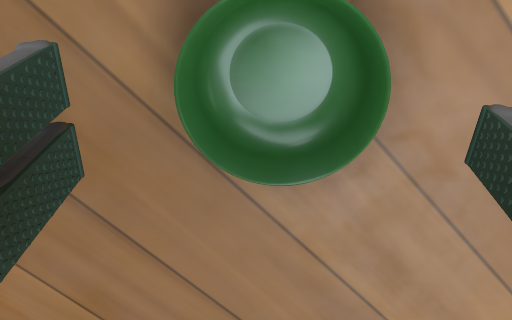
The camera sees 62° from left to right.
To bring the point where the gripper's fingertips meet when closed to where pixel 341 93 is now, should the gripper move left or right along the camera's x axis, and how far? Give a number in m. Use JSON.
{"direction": "right", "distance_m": 0.042}

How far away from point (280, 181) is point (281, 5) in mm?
92

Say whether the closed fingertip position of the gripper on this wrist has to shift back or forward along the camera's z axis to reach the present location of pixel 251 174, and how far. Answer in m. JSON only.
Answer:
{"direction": "forward", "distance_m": 0.061}

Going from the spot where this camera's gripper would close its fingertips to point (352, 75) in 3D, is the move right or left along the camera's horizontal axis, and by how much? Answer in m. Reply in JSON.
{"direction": "right", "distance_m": 0.046}

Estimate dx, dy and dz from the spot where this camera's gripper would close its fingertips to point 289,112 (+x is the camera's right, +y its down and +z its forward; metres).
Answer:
(0.013, -0.013, 0.072)

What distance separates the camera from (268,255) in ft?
1.029

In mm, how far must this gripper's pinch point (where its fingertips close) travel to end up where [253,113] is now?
75

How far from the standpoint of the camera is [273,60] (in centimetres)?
23.2

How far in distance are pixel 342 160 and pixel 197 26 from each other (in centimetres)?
10.1

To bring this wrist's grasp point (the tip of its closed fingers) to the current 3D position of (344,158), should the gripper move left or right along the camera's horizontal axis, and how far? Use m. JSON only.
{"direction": "right", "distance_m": 0.041}

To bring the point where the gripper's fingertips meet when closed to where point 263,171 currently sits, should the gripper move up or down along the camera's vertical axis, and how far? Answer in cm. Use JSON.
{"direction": "down", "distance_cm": 2.1}

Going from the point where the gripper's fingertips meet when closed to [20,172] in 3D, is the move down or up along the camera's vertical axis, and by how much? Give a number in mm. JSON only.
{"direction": "down", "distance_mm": 19}

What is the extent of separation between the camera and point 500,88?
0.242 meters

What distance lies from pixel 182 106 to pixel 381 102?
0.100 m

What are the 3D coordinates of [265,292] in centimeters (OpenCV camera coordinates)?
(0.7, 10.4, 33.4)

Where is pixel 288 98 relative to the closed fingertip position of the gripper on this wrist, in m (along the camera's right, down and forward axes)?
(0.012, -0.020, 0.068)

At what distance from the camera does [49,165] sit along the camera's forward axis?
161 mm

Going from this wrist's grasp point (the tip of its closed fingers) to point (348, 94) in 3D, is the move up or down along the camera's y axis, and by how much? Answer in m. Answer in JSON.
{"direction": "up", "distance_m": 0.021}

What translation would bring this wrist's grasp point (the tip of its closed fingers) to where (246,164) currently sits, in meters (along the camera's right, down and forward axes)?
(-0.011, 0.017, 0.065)

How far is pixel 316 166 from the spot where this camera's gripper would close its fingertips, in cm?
7.0
